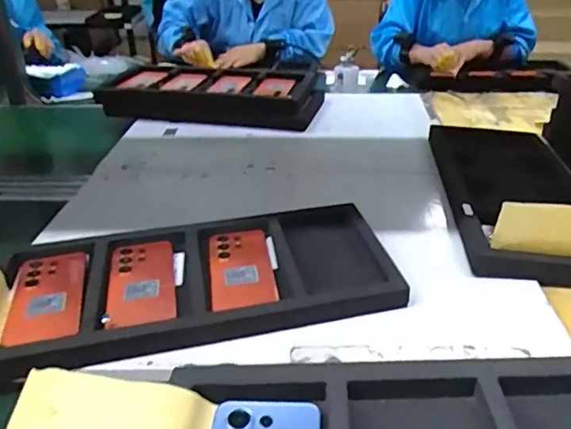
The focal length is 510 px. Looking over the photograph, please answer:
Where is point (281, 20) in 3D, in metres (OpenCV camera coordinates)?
(-0.012, -0.614, 1.637)

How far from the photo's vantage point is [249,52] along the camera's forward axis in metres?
1.595

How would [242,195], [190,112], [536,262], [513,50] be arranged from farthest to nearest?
[513,50] > [190,112] > [242,195] > [536,262]

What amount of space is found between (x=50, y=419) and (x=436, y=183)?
0.765 meters

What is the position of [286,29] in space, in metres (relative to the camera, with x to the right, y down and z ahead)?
(0.003, -0.587, 1.636)

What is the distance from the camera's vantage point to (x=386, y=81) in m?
1.501

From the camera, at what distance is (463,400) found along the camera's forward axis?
384 mm

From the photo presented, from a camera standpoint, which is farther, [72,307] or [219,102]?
[219,102]

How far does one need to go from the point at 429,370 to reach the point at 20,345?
0.413 m

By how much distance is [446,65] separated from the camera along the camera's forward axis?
1372mm

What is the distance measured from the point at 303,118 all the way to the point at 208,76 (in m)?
0.277

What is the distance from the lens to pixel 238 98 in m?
1.202

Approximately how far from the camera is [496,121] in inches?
46.48

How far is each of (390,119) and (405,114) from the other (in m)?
0.041

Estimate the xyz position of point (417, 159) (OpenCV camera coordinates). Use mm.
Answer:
(244, -102, 939)

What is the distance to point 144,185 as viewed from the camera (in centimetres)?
92.6

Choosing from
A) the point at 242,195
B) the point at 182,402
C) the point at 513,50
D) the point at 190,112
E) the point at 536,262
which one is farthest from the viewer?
the point at 513,50

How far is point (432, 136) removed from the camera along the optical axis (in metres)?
1.027

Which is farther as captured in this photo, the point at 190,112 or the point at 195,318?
the point at 190,112

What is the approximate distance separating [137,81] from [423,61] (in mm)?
761

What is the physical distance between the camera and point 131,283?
628 millimetres

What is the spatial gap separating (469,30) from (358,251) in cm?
118.4
